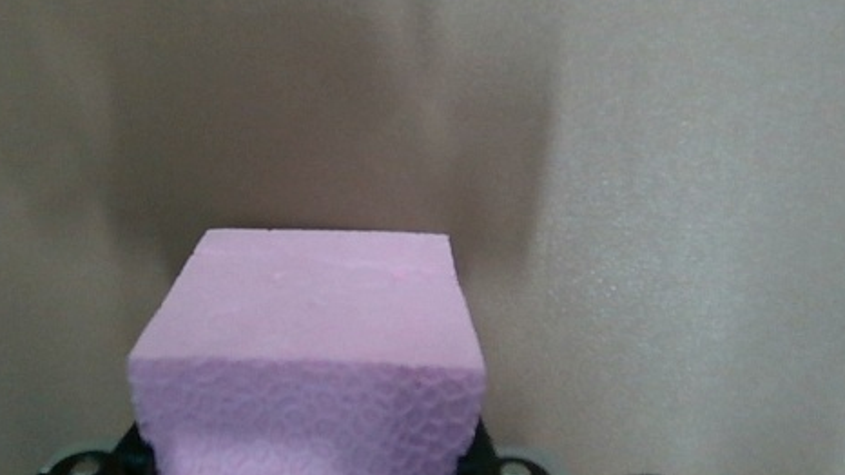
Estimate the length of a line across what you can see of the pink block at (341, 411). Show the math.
Actual size: about 5.8 cm
Endpoints: (136, 411), (479, 411)
Size in the image = 479 - 136 = 343 px
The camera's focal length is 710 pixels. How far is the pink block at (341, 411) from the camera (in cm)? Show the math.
Distance from the camera = focal length * actual size / size in the image = 710 * 5.8 / 343 = 12.0 cm
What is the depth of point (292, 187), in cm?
17.3
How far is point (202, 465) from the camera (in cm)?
12.1
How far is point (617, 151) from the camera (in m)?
0.16
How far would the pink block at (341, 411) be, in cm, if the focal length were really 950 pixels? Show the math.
Distance from the camera = focal length * actual size / size in the image = 950 * 5.8 / 343 = 16.1 cm
